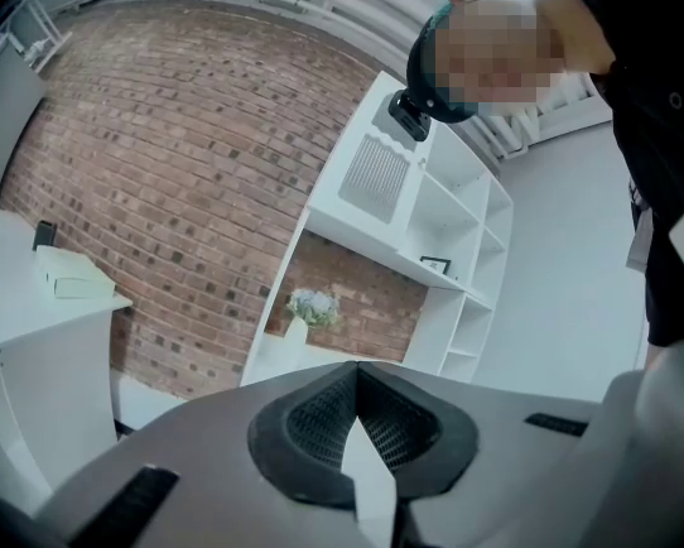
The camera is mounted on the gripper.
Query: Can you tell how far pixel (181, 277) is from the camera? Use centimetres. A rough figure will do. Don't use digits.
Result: sixty-two centimetres
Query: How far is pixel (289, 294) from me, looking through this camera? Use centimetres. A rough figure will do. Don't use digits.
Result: seventy-six centimetres
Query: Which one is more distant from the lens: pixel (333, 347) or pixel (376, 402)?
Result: pixel (333, 347)
